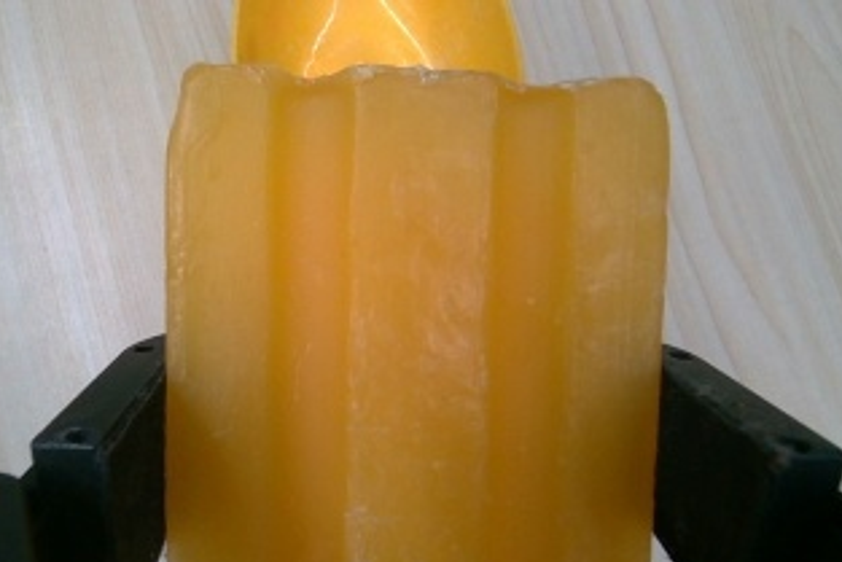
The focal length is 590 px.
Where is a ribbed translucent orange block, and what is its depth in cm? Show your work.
Pixel: (418, 364)
Endpoints: (168, 354), (660, 354)
Span in the image = 660 - 168 = 492 px
Real span ≈ 6.5 cm
Distance = focal length × real span / span in the image = 590 × 6.5 / 492 = 7.8 cm
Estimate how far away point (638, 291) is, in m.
0.08
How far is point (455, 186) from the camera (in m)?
0.07
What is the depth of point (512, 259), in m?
0.07
